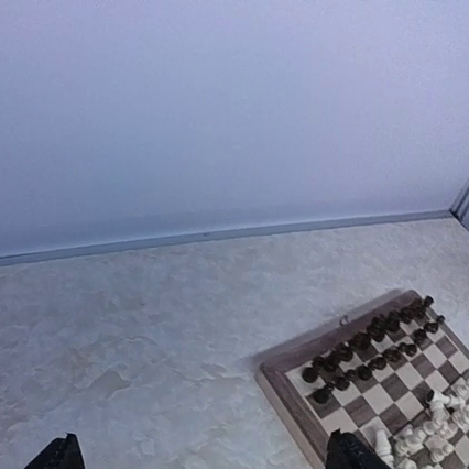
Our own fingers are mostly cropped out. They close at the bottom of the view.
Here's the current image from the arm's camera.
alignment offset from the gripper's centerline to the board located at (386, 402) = Right 207 mm, then down 213 mm.
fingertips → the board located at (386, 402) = 362 mm.
